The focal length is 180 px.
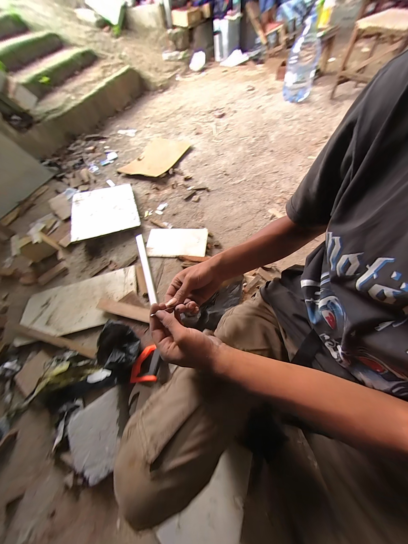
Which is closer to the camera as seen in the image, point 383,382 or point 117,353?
point 383,382

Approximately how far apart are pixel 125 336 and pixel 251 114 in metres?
2.168

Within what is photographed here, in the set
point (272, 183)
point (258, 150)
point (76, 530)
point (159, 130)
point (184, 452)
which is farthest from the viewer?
point (159, 130)

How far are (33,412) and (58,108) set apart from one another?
7.361 feet

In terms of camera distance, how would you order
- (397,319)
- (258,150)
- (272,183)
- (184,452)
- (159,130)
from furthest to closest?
(159,130) → (258,150) → (272,183) → (184,452) → (397,319)

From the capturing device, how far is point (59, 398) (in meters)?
0.672

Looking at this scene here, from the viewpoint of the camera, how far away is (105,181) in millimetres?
1373

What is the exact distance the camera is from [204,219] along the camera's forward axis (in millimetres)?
1089

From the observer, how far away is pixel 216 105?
1873 mm

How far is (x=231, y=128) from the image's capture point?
1.597 metres

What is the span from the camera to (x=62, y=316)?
2.699 ft

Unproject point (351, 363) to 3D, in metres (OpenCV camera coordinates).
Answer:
(0.231, 0.143, 0.277)

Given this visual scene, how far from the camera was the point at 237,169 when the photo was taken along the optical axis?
4.285 feet

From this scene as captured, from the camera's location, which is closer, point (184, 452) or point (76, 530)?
point (184, 452)

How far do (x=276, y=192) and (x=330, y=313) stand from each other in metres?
1.097

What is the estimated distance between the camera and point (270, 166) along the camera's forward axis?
128.9 centimetres

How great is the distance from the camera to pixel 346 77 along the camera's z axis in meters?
1.539

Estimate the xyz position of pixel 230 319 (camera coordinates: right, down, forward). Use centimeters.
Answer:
(6.2, 11.0, 41.1)

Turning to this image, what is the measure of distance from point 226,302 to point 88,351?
612 mm

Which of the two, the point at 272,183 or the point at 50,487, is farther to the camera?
the point at 272,183

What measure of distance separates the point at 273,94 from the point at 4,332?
2859 millimetres

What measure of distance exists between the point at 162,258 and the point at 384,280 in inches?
34.04

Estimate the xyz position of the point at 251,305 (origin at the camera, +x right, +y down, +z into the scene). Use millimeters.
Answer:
(111, 78, 411)
